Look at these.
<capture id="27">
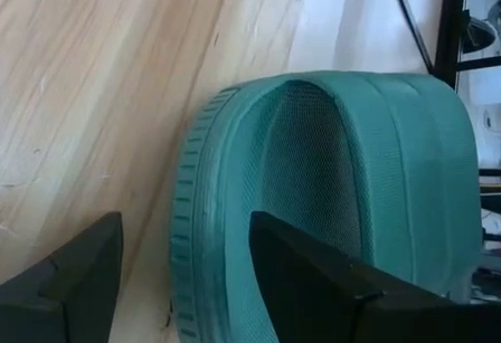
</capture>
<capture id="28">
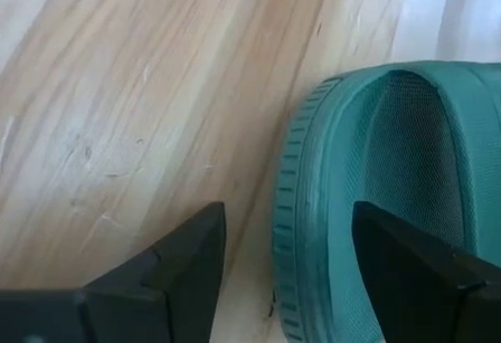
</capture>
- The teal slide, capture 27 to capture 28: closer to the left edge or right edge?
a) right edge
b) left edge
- a
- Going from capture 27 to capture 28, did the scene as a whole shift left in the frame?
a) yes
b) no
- b
